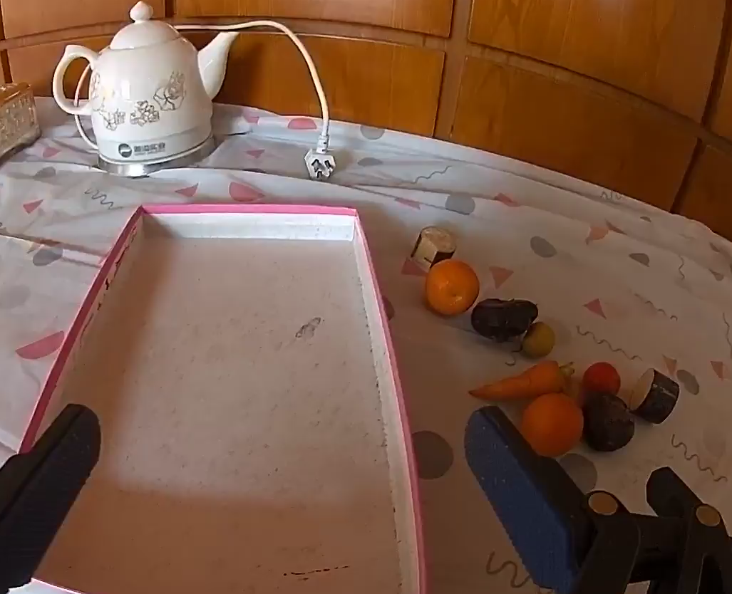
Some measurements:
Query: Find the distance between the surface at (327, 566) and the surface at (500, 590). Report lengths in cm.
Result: roughly 8.9 cm
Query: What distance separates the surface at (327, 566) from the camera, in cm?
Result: roughly 17.5 cm
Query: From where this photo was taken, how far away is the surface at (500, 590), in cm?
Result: roughly 17.6 cm
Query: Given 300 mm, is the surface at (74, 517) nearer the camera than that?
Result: yes
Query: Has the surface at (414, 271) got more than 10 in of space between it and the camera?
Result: yes
